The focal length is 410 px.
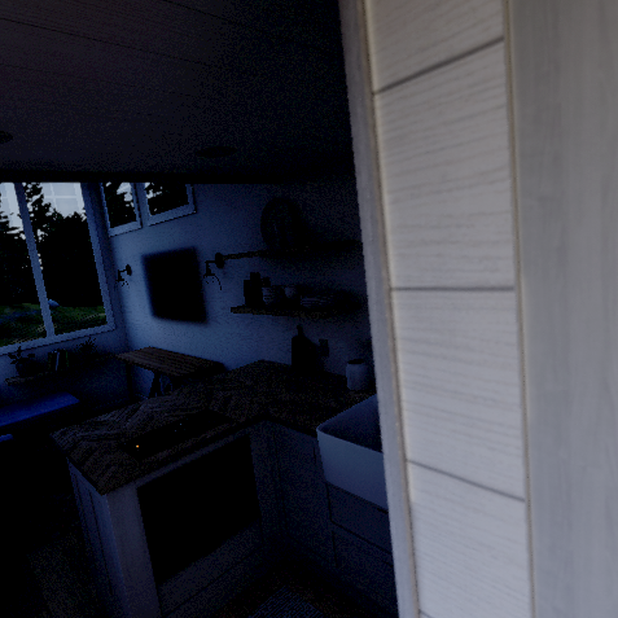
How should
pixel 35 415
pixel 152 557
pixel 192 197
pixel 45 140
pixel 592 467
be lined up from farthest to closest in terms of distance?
pixel 35 415
pixel 192 197
pixel 152 557
pixel 45 140
pixel 592 467

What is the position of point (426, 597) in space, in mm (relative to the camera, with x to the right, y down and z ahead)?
(155, 381, 553)

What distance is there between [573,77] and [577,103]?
0.07 ft

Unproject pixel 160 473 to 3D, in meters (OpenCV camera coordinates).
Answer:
(-0.78, 0.86, 2.16)

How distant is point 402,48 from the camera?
430 millimetres

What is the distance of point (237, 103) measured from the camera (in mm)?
1492

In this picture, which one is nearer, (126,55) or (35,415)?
(126,55)

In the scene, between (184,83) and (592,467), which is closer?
(592,467)

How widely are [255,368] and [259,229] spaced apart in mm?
1184

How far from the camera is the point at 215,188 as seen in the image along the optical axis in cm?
382

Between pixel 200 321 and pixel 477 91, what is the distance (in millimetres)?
4362

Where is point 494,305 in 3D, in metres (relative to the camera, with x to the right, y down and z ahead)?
(0.18, 0.00, 0.42)

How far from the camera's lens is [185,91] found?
1.33 meters

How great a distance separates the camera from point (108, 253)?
5.99 meters

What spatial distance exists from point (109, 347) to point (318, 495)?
4.74m

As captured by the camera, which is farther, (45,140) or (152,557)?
(152,557)

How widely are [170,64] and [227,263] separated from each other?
2.83 m

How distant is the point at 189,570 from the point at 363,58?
8.69ft

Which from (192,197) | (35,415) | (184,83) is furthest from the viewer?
(35,415)

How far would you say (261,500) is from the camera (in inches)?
104

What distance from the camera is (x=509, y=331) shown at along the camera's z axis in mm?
409

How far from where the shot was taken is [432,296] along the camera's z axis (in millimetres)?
461

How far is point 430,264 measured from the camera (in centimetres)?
46
